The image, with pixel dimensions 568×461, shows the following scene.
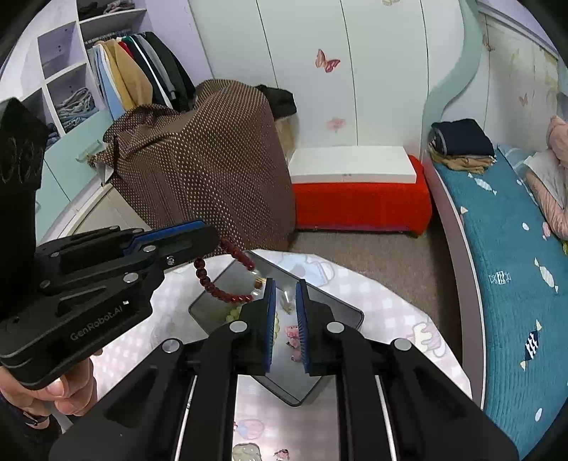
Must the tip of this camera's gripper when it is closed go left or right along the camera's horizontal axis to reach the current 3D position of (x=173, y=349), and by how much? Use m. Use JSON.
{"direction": "left", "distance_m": 0.040}

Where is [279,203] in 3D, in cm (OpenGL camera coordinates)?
(-1.8, 11.9, -93.2)

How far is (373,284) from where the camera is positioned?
0.240 metres

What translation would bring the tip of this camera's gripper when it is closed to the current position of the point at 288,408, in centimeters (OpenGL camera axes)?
(0.4, -14.1, -3.6)

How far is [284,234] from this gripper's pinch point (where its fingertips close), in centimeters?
88.9

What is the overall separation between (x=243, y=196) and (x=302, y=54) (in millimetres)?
794

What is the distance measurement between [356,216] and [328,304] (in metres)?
0.951

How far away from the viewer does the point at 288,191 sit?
990 mm

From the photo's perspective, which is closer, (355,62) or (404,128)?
(355,62)

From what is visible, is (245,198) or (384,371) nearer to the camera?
(384,371)

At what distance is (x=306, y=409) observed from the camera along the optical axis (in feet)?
0.531

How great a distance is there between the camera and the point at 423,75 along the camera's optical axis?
0.703m

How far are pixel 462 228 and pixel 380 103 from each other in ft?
2.403

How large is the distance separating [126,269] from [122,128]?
91.2cm

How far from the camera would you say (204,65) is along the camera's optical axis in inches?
34.57

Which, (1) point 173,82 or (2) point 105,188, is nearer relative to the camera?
(2) point 105,188

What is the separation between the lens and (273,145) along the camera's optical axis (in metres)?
0.833

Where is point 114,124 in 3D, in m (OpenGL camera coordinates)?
(-0.695, 0.440, -0.619)

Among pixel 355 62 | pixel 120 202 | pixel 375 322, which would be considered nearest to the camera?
pixel 375 322

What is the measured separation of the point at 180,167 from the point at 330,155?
81.3 centimetres

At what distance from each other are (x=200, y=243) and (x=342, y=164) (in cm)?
99.9

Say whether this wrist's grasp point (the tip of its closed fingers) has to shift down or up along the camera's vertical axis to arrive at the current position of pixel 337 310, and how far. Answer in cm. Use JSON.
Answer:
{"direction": "down", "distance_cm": 2.8}

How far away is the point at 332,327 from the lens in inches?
3.05

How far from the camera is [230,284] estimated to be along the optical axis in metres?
0.211

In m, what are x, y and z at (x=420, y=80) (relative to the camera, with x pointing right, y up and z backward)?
(0.678, 0.745, -0.729)

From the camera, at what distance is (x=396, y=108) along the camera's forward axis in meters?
0.894

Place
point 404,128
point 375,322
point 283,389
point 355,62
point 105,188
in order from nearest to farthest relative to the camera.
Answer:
point 283,389
point 375,322
point 105,188
point 355,62
point 404,128
